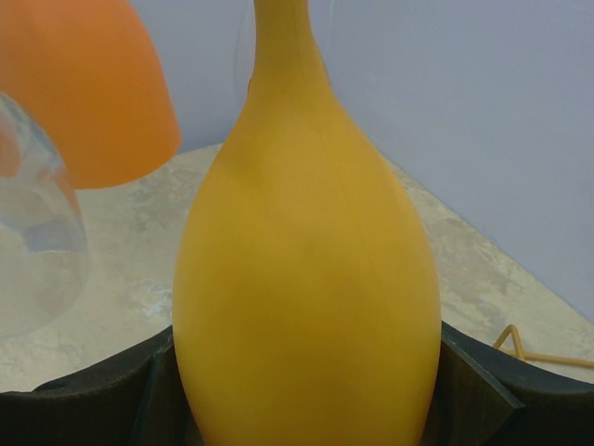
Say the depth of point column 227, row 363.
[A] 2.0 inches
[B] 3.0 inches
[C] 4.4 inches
[B] 3.0 inches
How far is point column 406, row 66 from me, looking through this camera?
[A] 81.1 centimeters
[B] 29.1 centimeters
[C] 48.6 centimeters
[C] 48.6 centimeters
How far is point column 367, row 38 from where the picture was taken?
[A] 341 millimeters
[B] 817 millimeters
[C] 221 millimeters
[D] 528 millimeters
[D] 528 millimeters
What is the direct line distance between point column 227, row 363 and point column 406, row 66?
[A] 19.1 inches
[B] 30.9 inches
[A] 19.1 inches
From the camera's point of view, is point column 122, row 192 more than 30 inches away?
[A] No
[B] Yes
[A] No
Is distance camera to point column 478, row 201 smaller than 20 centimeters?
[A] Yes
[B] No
[B] No
